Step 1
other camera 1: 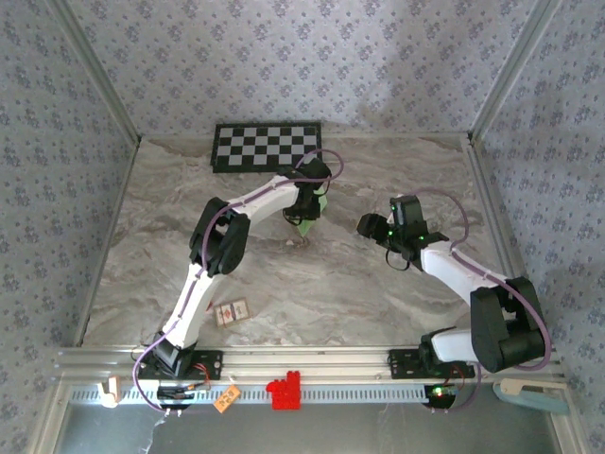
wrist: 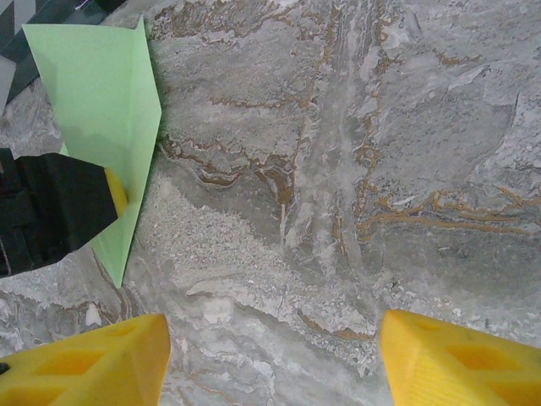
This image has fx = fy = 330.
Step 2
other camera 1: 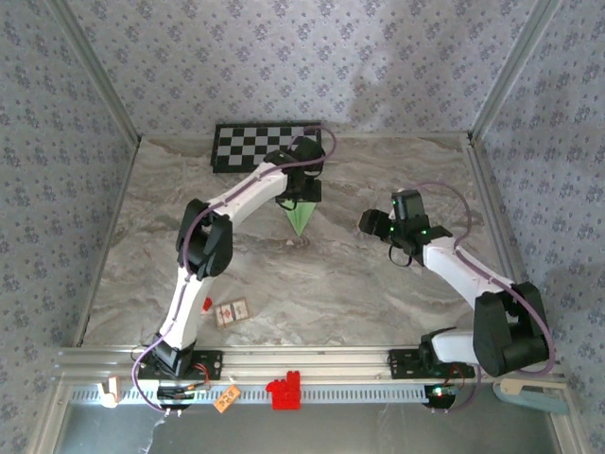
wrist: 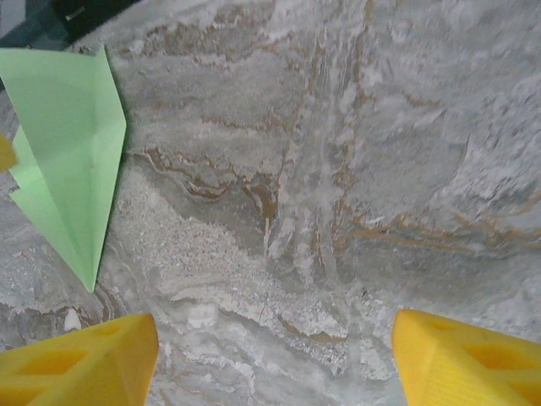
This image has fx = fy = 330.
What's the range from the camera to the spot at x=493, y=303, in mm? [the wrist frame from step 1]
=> 129 millimetres.
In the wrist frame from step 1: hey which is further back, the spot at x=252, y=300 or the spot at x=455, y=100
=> The spot at x=252, y=300.
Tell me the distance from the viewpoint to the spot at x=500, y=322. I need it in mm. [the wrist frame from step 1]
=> 127 millimetres.
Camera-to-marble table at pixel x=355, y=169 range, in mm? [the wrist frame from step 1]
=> 164 millimetres.
